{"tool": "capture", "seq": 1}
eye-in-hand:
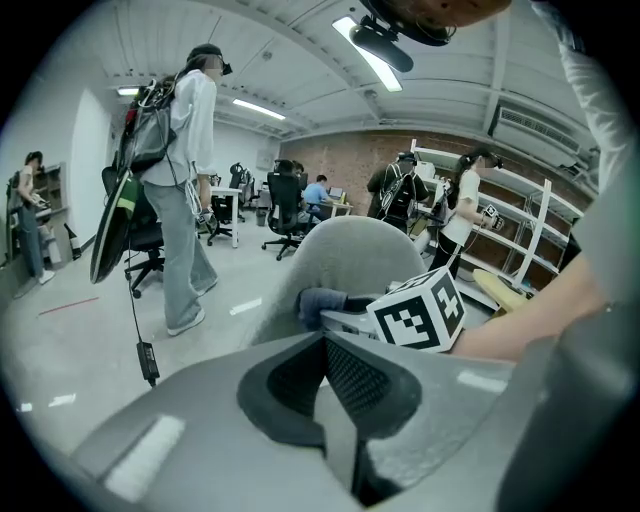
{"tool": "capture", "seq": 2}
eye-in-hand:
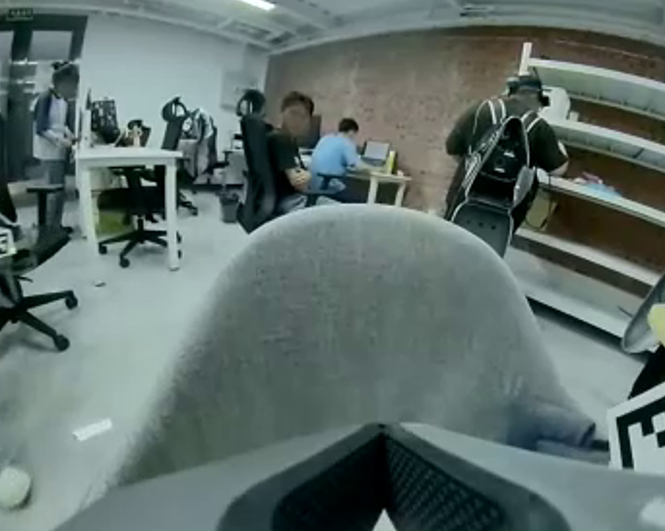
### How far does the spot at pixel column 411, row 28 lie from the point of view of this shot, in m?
2.66 metres.

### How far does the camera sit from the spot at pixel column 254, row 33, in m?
3.97 metres.

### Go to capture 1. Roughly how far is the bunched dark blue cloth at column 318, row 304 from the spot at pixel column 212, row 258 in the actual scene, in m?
1.72 metres.

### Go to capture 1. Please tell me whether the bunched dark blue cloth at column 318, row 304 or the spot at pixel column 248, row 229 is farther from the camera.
The spot at pixel column 248, row 229.

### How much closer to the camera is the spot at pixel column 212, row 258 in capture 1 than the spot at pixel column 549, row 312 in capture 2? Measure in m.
0.38 metres.

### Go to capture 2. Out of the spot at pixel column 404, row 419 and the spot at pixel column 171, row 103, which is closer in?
The spot at pixel column 404, row 419.

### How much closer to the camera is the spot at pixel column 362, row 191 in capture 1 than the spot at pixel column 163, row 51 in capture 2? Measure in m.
0.64 metres.

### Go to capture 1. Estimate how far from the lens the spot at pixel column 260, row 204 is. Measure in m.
4.82 metres.

